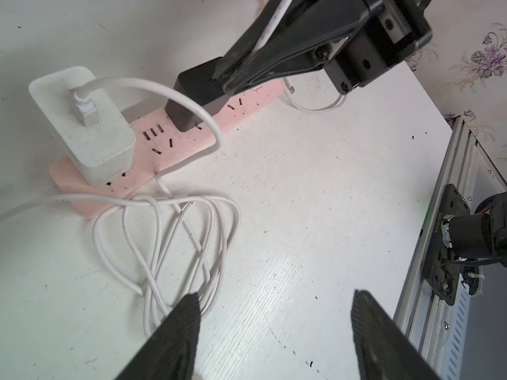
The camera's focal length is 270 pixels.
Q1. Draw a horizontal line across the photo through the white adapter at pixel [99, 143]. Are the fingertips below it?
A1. yes

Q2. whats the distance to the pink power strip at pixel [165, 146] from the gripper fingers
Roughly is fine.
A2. roughly 17 centimeters

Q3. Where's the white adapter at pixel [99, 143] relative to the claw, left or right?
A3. left

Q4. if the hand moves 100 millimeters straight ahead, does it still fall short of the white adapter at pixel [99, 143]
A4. no

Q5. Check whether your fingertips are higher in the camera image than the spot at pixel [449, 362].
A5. yes

